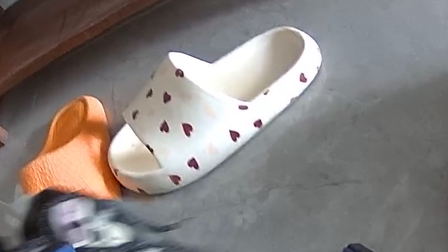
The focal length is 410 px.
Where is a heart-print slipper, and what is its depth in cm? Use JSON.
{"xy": [196, 112], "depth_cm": 37.3}
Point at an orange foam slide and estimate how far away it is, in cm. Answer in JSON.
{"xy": [71, 162], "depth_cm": 42.2}
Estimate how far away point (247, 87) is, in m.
0.418
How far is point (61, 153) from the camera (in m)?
0.425
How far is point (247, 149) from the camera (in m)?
0.398
